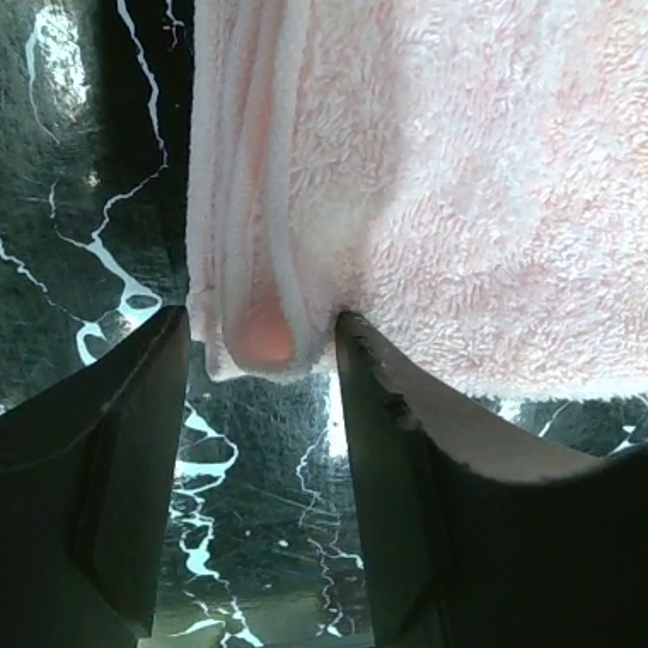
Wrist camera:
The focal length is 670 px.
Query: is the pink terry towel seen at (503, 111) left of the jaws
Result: No
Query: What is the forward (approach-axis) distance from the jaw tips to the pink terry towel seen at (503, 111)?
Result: Approx. 0.015 m
